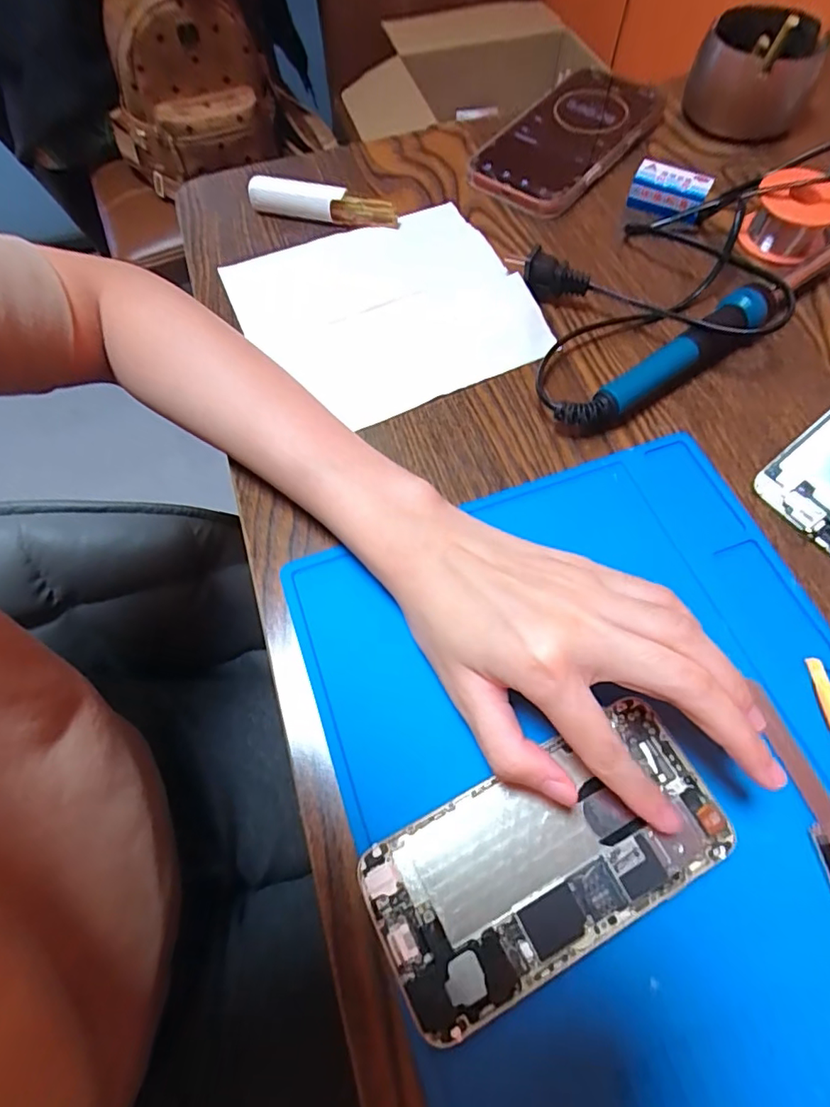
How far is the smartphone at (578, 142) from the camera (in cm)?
41.1
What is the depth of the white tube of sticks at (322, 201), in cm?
38.1
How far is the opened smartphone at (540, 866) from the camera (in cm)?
21.1
